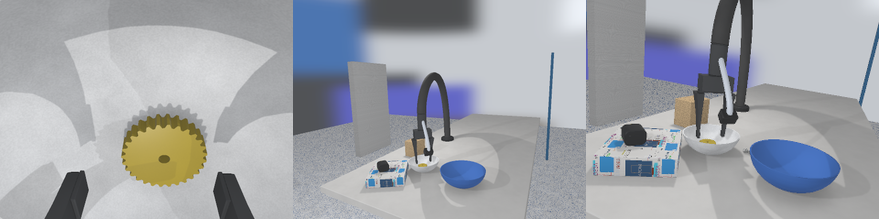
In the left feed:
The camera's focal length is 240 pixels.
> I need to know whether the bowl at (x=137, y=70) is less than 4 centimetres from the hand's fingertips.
No
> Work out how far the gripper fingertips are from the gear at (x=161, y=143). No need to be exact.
Close to 0.02 metres.
